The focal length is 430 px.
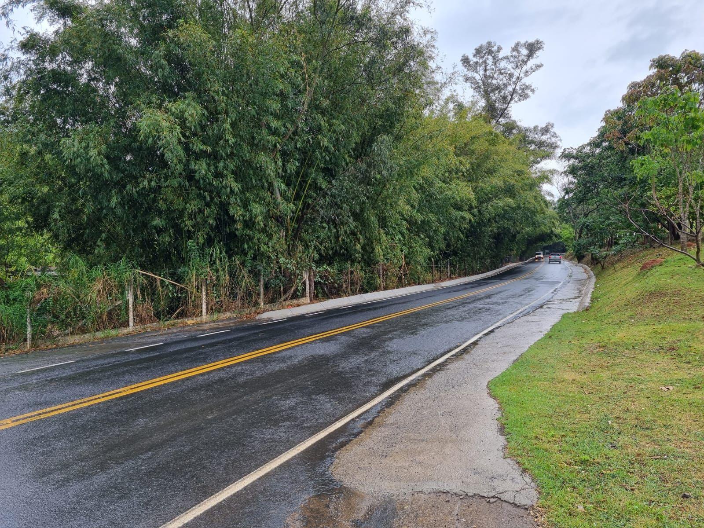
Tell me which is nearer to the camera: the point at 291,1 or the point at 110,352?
the point at 110,352

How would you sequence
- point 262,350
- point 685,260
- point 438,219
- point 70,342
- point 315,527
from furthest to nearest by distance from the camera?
point 438,219 → point 685,260 → point 70,342 → point 262,350 → point 315,527

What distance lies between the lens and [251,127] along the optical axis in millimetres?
13125

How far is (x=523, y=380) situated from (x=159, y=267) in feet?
37.1

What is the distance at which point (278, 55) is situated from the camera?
12812mm

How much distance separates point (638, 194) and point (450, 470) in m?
20.3

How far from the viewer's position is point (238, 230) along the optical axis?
13578 mm

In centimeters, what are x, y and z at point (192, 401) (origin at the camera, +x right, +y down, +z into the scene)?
(-203, 174, 548)

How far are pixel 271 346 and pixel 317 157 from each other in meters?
8.71

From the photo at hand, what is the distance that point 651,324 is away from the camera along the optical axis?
8734mm

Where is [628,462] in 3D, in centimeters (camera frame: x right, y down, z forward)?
(227, 163, 354)

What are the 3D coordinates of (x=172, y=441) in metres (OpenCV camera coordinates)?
(-1.78, 1.77, 4.27)

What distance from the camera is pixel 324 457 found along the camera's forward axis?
3.97 metres

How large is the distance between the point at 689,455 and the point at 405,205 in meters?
17.0

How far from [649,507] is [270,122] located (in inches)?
492

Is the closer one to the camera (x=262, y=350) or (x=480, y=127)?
(x=262, y=350)

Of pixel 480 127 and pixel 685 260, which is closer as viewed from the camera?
pixel 685 260

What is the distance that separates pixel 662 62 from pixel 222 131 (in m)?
15.9

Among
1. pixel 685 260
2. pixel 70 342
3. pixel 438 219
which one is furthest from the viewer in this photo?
pixel 438 219

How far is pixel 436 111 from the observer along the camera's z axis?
25812 mm

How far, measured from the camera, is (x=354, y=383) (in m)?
6.29

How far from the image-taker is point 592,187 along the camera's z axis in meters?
24.9

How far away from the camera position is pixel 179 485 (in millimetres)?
3461
